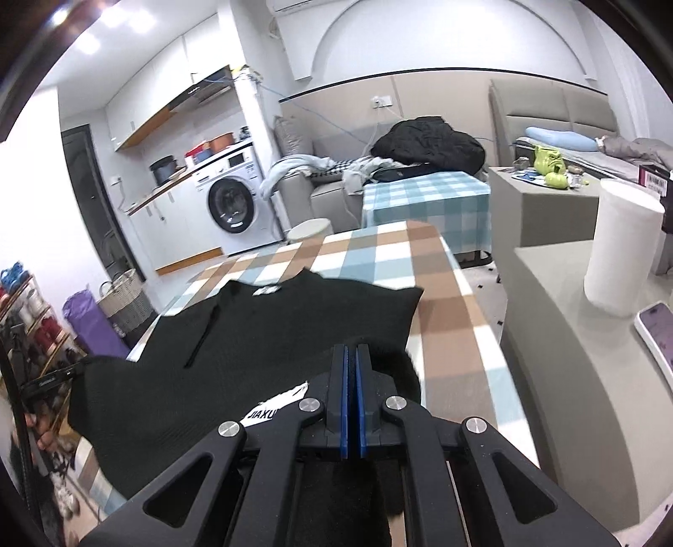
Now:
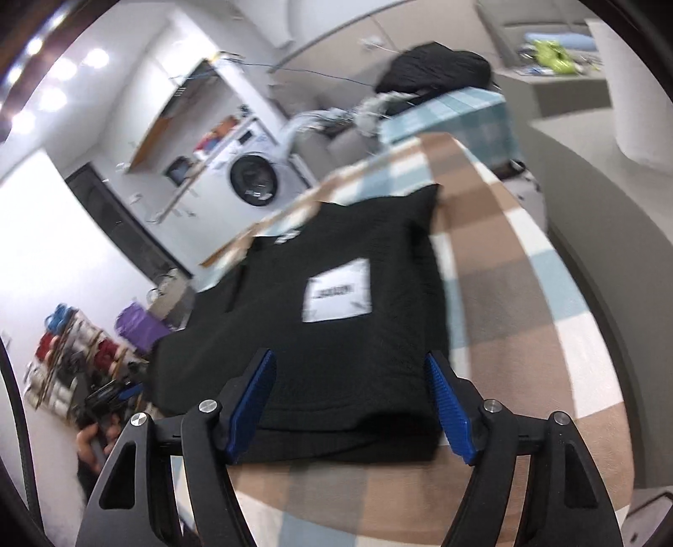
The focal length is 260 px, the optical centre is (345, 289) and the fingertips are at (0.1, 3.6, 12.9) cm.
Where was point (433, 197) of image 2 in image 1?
[414, 300]
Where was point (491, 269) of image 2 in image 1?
[454, 375]
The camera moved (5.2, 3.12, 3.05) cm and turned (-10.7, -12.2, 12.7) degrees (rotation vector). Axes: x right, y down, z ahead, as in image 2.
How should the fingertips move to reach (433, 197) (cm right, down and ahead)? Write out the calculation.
In image 1: (414, 300)
Lens distortion: too large to triangulate
Depth by eye ≈ 26.9 cm
Right of the camera ≈ 9.9 cm
Down from the camera ≈ -10.4 cm
Offset = (right, down, depth) - fingertips = (9.9, -10.4, 26.9) - (0.1, 3.6, 12.9) = (9.8, -14.0, 14.0) cm
Between the fingers? no
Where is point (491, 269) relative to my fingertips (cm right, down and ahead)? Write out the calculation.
In image 1: (454, 375)
Lens distortion: large, but it mostly cancels out here
Without the rotation = (454, 375) rotated by (10.7, 12.2, -12.7) degrees = (534, 297)
Shift in x = 534 - 491 = 43 px
Pixels from centre = 534 - 345 = 189 px
Depth = (focal length * move right - pixels from centre * move ahead) / shift = (260 * 5.2 - 189 * 3.05) / 43 = (1352 - 576.45) / 43 = 775.55 / 43 = 18.0 cm
Right of the camera ≈ 11.4 cm
Down from the camera ≈ -1.6 cm
Offset = (right, down, depth) - fingertips = (11.4, -1.6, 18.0) - (0.1, 3.6, 12.9) = (11.3, -5.2, 5.1) cm
Between the fingers? no
